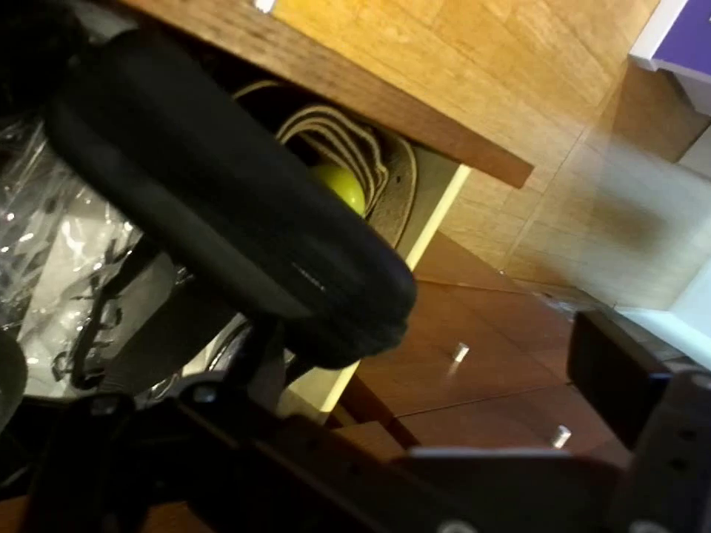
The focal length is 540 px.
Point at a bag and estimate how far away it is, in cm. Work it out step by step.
Pixel: (237, 192)
Endpoints: (183, 264), (284, 148)
Apparent size = √((284 - 183)² + (264 - 148)²) = 154 px
Physical size ≈ 4.1 cm
Distance = focal length · physical size / apparent size = 540 · 4.1 / 154 = 14.4 cm
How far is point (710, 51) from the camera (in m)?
1.436
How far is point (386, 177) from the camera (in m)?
0.321
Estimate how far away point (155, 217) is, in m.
0.140
